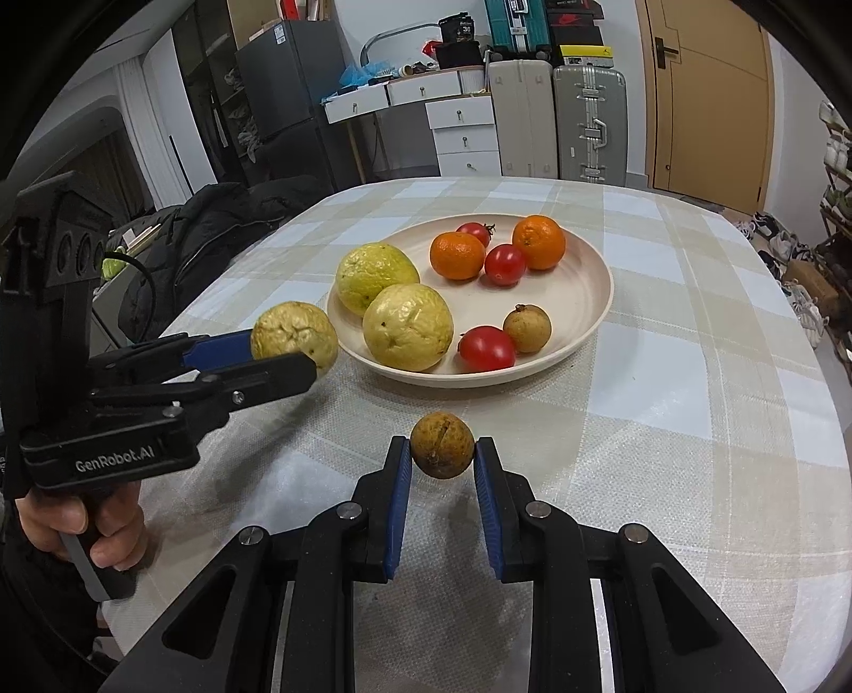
Operator: A gripper starting at the camera moves straight at a fixed speed. Which of the dull brown scuffed fruit seen at [442, 438] or the small brown round fruit seen at [527, 325] takes more time to reach?
Robot: The small brown round fruit.
Operator: If a depth cutoff kept only the closer of the small brown round fruit seen at [527, 325] and the dull brown scuffed fruit seen at [442, 438], would the small brown round fruit seen at [527, 325] be kept?
Robot: No.
Operator: If an object sitting exactly at the photo's centre swapped places with the cream plate seen at [575, 292], which way would the cream plate seen at [575, 292] move, right or left?
Robot: Left.
Operator: Sweeping upward from the bottom border of the picture, would the dull brown scuffed fruit seen at [442, 438] be reached after the small brown round fruit seen at [527, 325]?
Robot: No.
